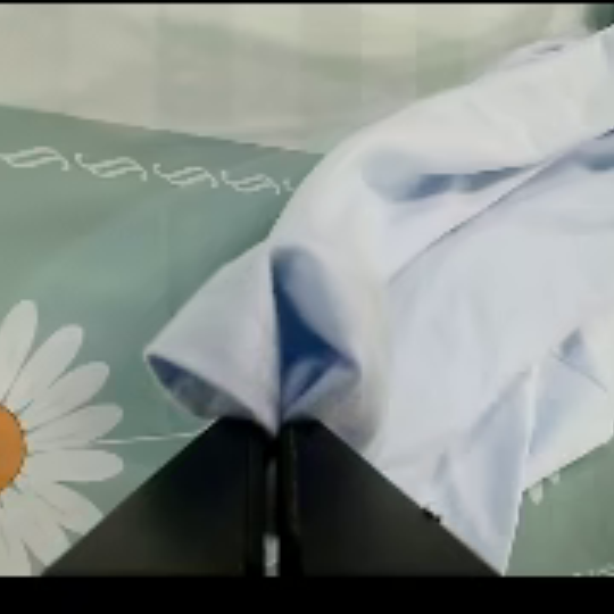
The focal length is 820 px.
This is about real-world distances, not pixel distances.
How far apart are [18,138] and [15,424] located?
11.2cm

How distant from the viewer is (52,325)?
32.4cm

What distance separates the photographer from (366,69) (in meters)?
0.430

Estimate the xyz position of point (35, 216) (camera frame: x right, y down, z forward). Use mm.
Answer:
(-107, -36, 321)

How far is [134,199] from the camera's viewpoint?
347mm

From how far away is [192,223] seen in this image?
1.196ft

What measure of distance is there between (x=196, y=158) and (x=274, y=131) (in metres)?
0.047

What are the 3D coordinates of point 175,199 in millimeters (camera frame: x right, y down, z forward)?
(-58, -47, 359)

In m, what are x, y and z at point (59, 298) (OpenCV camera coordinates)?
(-0.099, -0.003, 0.326)

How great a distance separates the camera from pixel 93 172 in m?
0.337

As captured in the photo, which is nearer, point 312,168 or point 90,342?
point 90,342

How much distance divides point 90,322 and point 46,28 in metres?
0.120

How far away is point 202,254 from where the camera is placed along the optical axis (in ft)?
1.204

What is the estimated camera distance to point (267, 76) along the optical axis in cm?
39.1

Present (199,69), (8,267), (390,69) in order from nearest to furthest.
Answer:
(8,267)
(199,69)
(390,69)

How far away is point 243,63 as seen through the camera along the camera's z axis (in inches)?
15.08

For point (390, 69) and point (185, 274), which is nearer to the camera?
point (185, 274)

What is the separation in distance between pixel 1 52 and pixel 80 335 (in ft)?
0.378

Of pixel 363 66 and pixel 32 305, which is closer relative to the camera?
pixel 32 305

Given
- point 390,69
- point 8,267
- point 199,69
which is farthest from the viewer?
point 390,69

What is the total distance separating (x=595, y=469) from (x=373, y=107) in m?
0.284

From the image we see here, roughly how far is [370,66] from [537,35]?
0.148 metres

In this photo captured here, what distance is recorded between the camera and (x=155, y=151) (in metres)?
0.354
